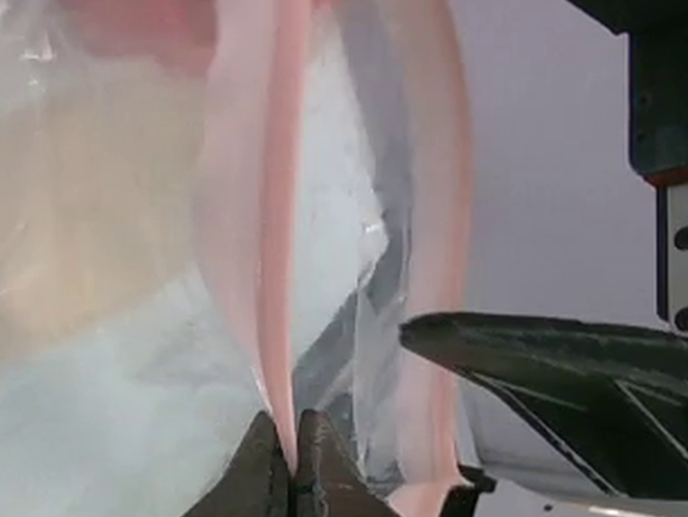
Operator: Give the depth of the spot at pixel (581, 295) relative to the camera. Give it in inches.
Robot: 32.2 in
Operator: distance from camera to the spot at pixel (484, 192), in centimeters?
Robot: 80.8 cm
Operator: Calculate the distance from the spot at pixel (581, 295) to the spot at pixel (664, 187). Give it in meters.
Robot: 0.605 m
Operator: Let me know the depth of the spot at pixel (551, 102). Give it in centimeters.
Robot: 73.2 cm
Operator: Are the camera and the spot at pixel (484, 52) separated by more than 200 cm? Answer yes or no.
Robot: No
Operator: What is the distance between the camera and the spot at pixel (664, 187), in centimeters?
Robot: 22.9 cm
